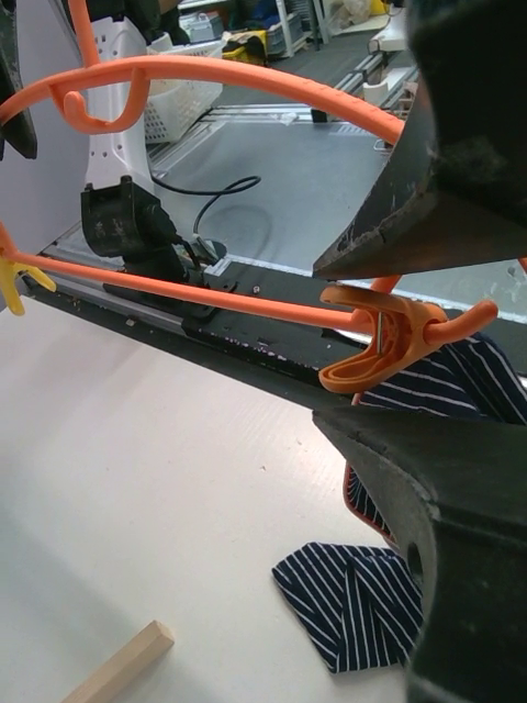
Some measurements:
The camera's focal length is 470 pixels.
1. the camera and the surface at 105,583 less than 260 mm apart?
nope
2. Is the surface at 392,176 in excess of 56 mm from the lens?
yep
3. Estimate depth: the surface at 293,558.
349 mm
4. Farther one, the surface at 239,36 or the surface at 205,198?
the surface at 239,36
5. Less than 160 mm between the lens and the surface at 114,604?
nope
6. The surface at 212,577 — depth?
360 mm
